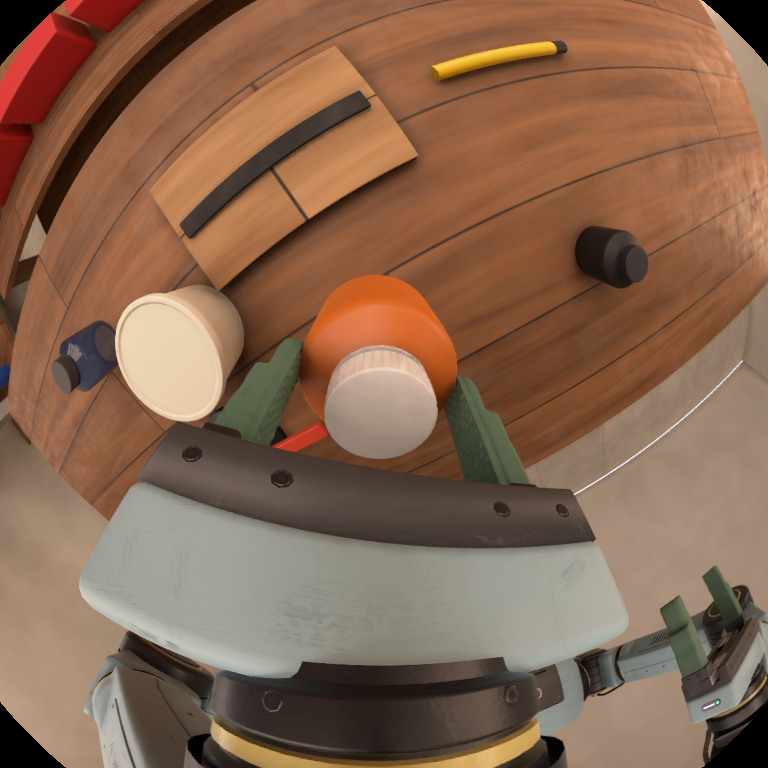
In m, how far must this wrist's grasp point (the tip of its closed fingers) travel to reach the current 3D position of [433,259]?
0.163

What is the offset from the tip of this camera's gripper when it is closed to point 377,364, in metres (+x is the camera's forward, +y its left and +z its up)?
(-0.041, -0.001, 0.003)

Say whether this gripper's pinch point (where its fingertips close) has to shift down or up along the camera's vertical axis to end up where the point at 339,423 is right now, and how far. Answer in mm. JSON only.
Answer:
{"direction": "down", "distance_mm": 21}

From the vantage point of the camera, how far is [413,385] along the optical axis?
0.112 m

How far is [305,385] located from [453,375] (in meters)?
0.073

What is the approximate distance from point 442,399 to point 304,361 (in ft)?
0.232

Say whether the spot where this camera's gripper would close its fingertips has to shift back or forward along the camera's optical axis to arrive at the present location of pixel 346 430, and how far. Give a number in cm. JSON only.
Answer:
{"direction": "back", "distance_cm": 3.1}

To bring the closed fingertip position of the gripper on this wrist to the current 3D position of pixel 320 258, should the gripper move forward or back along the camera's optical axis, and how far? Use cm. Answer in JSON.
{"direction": "forward", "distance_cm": 10.3}

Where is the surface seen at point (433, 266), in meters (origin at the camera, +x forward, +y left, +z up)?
(0.265, -0.046, 0.110)

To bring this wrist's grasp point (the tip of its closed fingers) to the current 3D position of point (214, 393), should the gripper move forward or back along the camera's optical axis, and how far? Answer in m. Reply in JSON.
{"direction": "forward", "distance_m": 0.079}

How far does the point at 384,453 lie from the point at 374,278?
0.101 m

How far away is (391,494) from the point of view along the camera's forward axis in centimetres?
6.1

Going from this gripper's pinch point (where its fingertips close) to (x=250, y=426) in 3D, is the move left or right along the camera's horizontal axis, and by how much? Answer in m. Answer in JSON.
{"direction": "left", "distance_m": 0.037}

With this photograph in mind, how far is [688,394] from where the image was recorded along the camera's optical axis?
4.704ft

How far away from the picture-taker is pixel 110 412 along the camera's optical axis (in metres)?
0.329

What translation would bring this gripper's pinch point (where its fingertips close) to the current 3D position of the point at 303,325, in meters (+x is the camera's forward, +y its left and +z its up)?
(0.135, 0.077, 0.054)

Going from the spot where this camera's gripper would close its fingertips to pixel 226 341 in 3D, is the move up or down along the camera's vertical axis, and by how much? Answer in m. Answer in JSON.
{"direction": "up", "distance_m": 0.033}

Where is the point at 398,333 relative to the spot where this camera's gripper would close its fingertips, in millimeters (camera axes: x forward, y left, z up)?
(-25, -9, 17)

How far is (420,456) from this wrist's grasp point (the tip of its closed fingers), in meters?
0.259

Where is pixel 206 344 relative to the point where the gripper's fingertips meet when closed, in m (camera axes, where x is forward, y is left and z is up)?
(0.057, 0.138, 0.027)
